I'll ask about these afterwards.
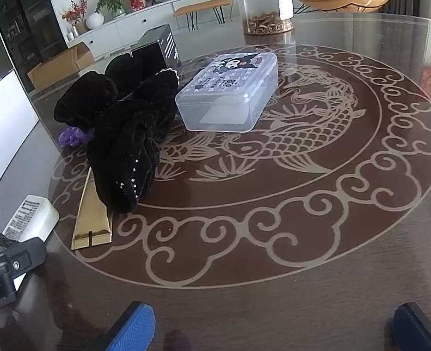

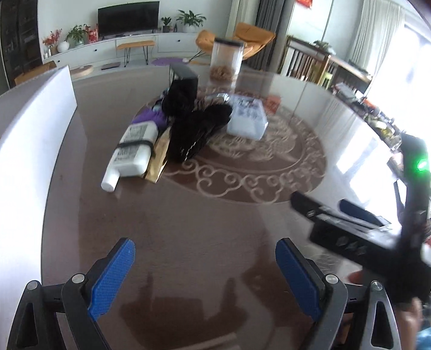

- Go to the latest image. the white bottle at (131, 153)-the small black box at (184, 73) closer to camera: the white bottle
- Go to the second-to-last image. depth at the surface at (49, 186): 9.9 inches
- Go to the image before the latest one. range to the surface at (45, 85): 102.0 inches
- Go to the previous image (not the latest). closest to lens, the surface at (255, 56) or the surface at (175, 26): the surface at (255, 56)
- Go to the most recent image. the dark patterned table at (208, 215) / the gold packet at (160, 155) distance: 3.8 inches
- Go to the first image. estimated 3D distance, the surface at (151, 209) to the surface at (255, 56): 6.8 inches
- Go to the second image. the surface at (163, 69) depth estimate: 20.2 inches
